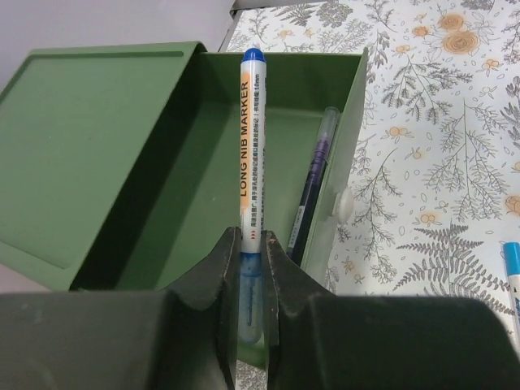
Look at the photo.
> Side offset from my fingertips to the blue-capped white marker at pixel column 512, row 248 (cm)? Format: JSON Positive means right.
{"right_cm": 23.9}
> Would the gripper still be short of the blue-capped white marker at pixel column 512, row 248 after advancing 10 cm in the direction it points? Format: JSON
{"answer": false}
